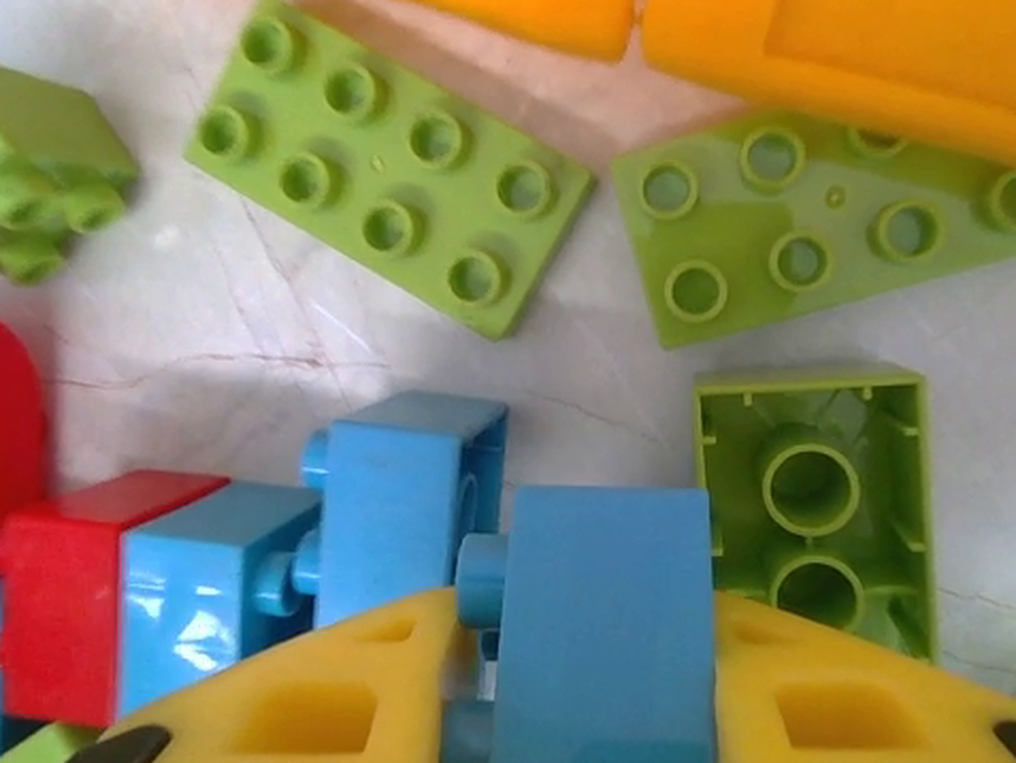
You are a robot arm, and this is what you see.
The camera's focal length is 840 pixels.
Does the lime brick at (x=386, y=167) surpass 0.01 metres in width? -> yes
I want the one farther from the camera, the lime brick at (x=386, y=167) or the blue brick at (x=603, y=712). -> the lime brick
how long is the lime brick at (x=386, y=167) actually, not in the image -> about 0.063 metres
